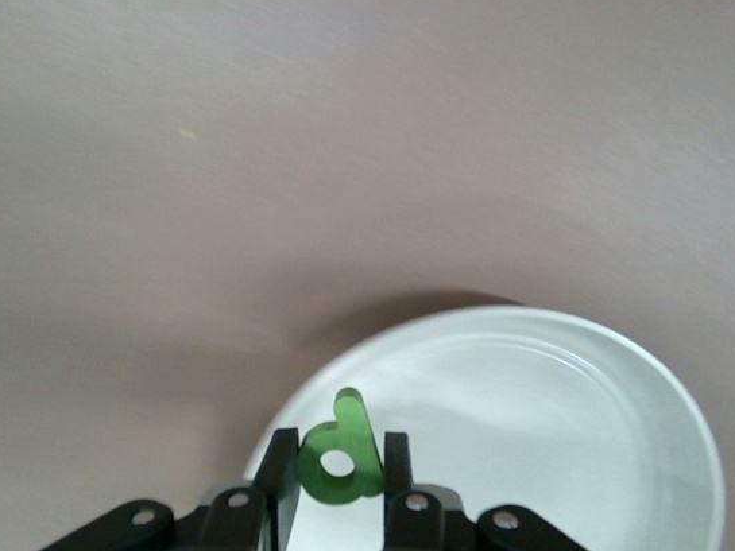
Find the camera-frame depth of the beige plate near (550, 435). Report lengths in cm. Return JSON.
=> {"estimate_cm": 22.2}
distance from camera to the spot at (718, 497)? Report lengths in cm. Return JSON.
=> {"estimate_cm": 20.9}
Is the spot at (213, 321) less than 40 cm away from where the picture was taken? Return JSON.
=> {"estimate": true}
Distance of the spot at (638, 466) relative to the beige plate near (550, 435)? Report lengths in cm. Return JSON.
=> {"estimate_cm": 4.2}
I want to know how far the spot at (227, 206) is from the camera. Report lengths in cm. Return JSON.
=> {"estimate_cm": 20.0}
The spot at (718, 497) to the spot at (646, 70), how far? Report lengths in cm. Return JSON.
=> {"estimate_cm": 17.5}
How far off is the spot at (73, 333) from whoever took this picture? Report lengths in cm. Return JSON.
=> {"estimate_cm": 20.7}
